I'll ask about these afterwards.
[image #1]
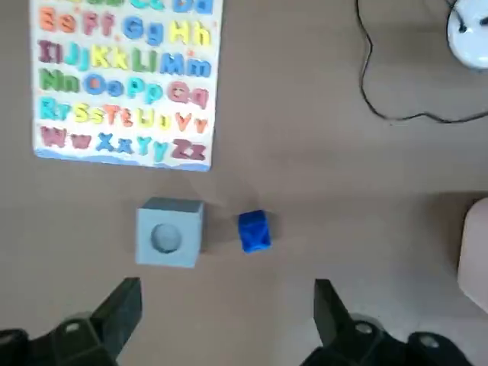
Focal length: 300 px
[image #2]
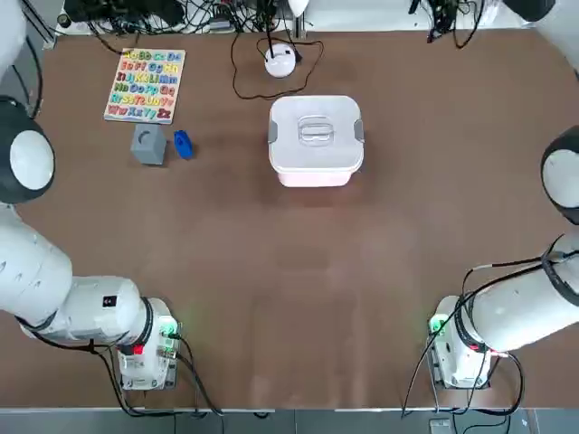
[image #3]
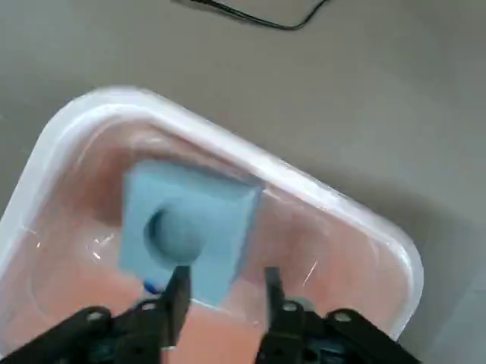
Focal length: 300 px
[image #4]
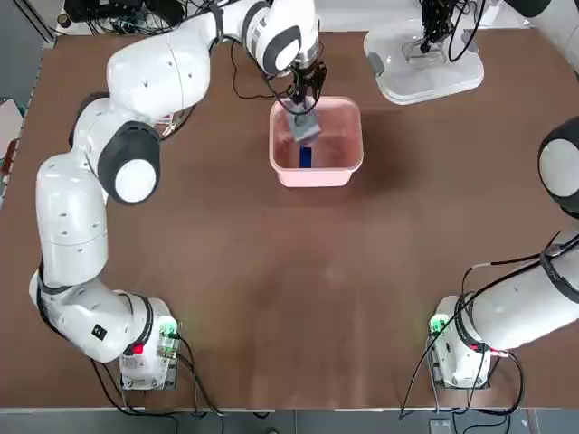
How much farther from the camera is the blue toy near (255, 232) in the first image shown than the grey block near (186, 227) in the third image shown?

19.5 cm

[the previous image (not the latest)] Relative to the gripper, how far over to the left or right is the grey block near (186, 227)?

4.7 cm to the left

